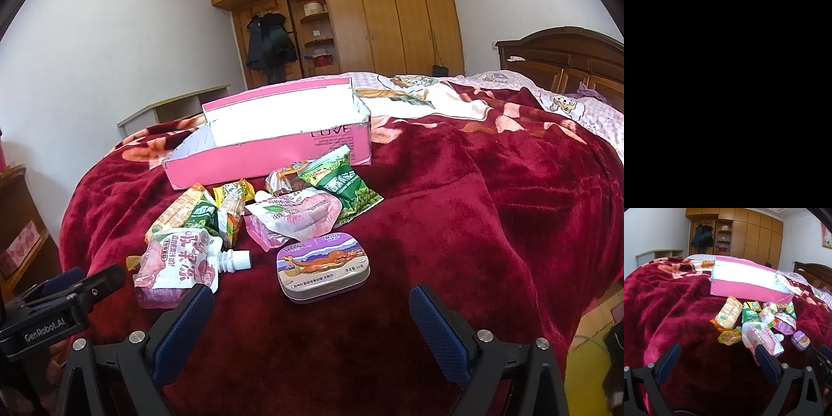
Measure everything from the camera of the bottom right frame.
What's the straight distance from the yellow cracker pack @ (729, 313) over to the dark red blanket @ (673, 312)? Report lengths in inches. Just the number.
4.6

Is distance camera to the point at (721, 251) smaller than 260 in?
Yes

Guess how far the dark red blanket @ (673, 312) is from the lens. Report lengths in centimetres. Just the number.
18.1

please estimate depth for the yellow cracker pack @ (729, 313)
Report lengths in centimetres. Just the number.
20.3

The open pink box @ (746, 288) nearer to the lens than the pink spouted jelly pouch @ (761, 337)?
No

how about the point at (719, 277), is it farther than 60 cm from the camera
No

